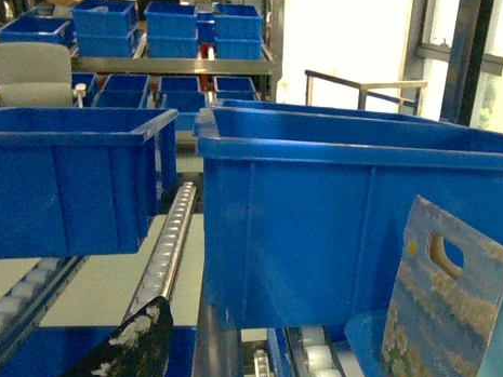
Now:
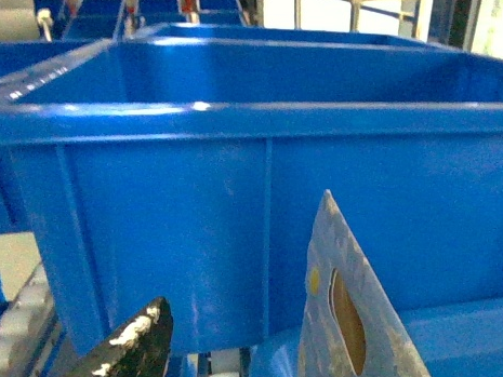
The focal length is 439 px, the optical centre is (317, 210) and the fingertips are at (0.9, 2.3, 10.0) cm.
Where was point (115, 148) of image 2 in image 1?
[281, 166]
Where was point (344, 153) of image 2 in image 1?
[416, 179]
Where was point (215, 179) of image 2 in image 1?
[337, 191]
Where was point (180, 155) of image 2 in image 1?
[318, 173]
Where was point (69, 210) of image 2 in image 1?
[246, 205]
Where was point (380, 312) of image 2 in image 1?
[472, 237]
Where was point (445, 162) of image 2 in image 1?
[478, 190]
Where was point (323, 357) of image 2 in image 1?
[425, 285]
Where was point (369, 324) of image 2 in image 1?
[465, 246]
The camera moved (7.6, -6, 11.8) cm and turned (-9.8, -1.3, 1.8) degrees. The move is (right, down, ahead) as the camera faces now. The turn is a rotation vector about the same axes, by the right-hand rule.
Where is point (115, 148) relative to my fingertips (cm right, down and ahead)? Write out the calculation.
Same point in image 1: (281, 166)
Lens distortion: small
Corrected for the turn = (281, 166) rotated by (9.8, 1.3, -1.8) degrees = (287, 89)
Shift in x = 287 - 115 = 172 px
Pixels from centre = 287 - 317 = -30 px
Depth = (focal length * move right - pixels from centre * move ahead) / shift = (439 * 7.6 - (-30) * 11.8) / 172 = (3336.4 - (-354)) / 172 = 3690.4 / 172 = 21.5 cm
Right of the camera = (x - centre x) * depth / focal length = (115 - 317) * 21.5 / 439 = -9.9 cm
Down from the camera = (y - centre y) * depth / focal length = (148 - 210) * 21.5 / 439 = -3.0 cm
Offset = (right, down, depth) - fingertips = (-9.9, -3.0, 21.5) - (0.9, 2.3, 10.0) = (-10.8, -5.3, 11.5) cm
Would the fingertips close on that exact spot? no
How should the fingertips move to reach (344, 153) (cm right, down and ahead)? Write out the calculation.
Same point in image 1: (416, 179)
Lens distortion: small
Corrected for the turn = (416, 179) rotated by (9.8, 1.3, -1.8) degrees = (427, 98)
Shift in x = 427 - 344 = 83 px
Pixels from centre = 427 - 317 = 110 px
Depth = (focal length * move right - pixels from centre * move ahead) / shift = (439 * 7.6 - 110 * 11.8) / 83 = (3336.4 - 1298) / 83 = 2038.4 / 83 = 24.6 cm
Right of the camera = (x - centre x) * depth / focal length = (344 - 317) * 24.6 / 439 = 1.5 cm
Down from the camera = (y - centre y) * depth / focal length = (153 - 210) * 24.6 / 439 = -3.2 cm
Offset = (right, down, depth) - fingertips = (1.5, -3.2, 24.6) - (0.9, 2.3, 10.0) = (0.6, -5.5, 14.6) cm
Would the fingertips close on that exact spot? no
